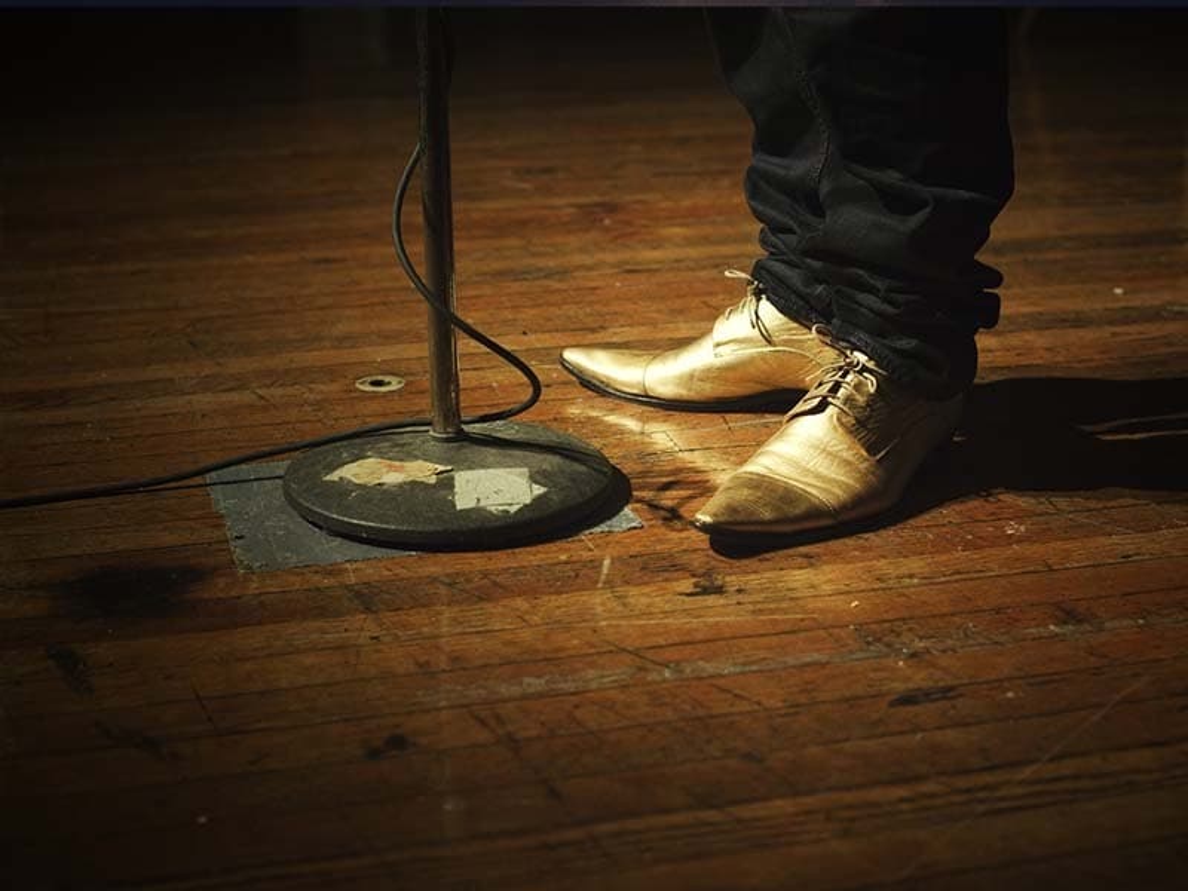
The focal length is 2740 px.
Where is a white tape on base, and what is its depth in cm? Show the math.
Pixel: (495, 489)
Opposite edges: (455, 490), (547, 489)
Size in the image = √((547 − 455)² + (490 − 489)²) = 92 px
True size ≈ 7.0 cm
Distance = focal length × true size ÷ size in the image = 2740 × 7.0 ÷ 92 = 208.5 cm
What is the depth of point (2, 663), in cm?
186.2
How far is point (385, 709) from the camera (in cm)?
180.5
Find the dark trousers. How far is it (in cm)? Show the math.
Pixel: (878, 173)
Opposite edges: (839, 12), (931, 395)
Size in the image = √((931 − 839)² + (395 − 12)²) = 394 px
True size ≈ 29.8 cm
Distance = focal length × true size ÷ size in the image = 2740 × 29.8 ÷ 394 = 207.2 cm
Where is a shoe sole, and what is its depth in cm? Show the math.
Pixel: (706, 404)
Opposite edges: (563, 366), (798, 401)
Size in the image = √((798 − 563)² + (401 − 366)²) = 238 px
True size ≈ 20.0 cm
Distance = focal length × true size ÷ size in the image = 2740 × 20.0 ÷ 238 = 230.3 cm
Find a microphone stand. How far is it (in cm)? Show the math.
Pixel: (453, 453)
Opposite edges: (422, 8), (462, 547)
Size in the image = √((462 − 422)² + (547 − 8)²) = 540 px
True size ≈ 40.9 cm
Distance = focal length × true size ÷ size in the image = 2740 × 40.9 ÷ 540 = 207.5 cm
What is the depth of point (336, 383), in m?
2.377
